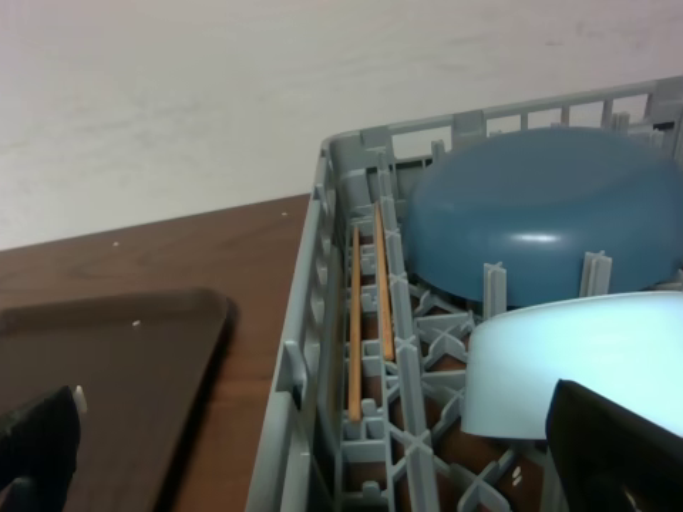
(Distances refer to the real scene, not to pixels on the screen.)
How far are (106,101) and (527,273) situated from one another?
51.6cm

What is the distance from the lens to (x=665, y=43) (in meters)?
0.534

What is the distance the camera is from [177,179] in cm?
59.9

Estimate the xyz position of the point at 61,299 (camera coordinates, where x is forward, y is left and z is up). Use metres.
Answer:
(0.491, 0.310, -0.048)

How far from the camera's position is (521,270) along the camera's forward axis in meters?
0.278

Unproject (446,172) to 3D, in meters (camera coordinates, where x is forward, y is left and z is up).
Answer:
(0.363, -0.081, 0.065)

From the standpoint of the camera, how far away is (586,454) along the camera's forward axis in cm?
8.3

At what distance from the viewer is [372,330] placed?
0.356 meters

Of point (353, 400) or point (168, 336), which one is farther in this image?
point (168, 336)

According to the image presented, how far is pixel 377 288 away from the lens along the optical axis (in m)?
0.384

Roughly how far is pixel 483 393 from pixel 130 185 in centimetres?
55.3

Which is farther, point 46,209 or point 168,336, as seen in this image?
point 46,209

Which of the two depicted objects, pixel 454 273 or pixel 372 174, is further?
pixel 372 174

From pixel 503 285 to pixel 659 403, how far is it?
111mm

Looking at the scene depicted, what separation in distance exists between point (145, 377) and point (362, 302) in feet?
0.601

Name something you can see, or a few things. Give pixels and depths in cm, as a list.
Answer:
- chopsticks [355, 327]: 34.9 cm
- dark blue bowl [551, 214]: 28.1 cm
- pale blue bowl [602, 361]: 16.4 cm

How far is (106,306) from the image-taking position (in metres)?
0.450

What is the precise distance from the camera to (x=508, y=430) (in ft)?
0.566
